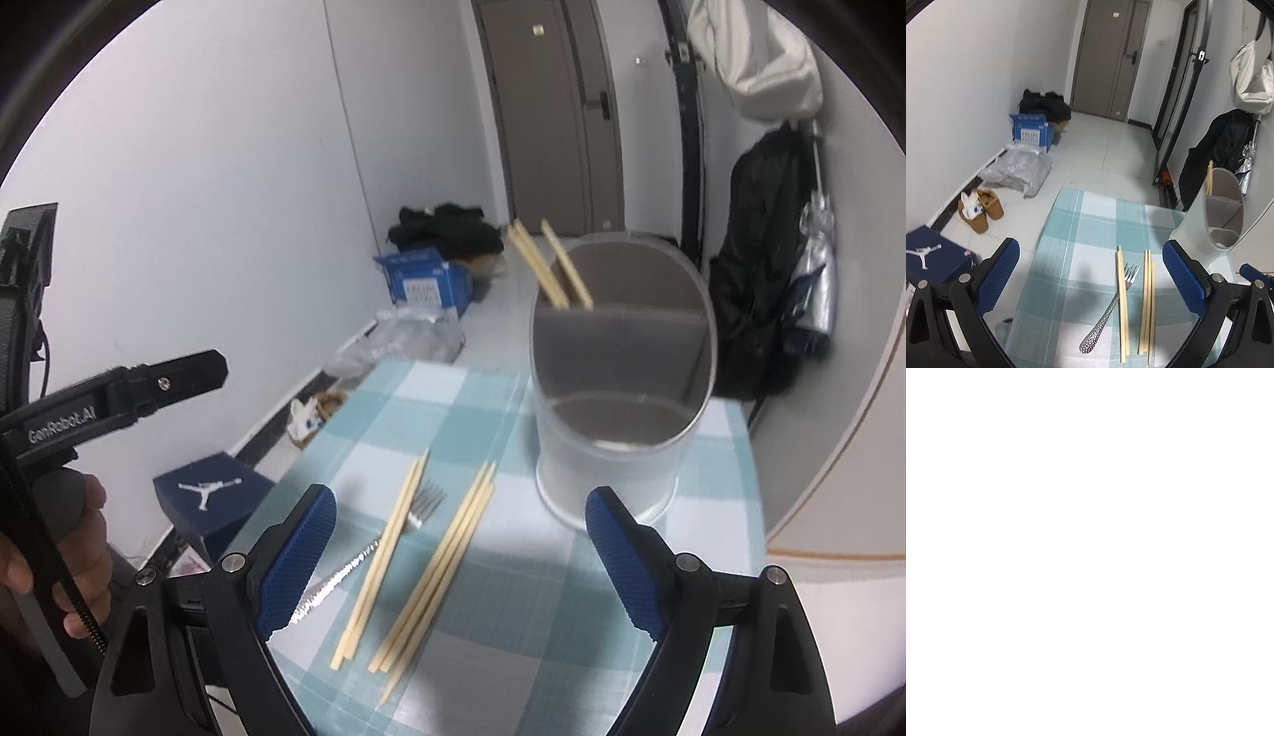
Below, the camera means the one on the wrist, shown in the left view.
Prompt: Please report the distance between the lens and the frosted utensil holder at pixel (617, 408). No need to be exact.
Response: Estimated at 7 in.

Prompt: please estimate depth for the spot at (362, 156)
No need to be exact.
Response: That's 43 in.

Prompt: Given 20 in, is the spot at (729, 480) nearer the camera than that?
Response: yes

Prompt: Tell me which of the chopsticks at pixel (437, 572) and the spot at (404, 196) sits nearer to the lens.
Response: The chopsticks at pixel (437, 572) is in front.

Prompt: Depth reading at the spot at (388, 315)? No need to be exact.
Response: Looks like 51 in.

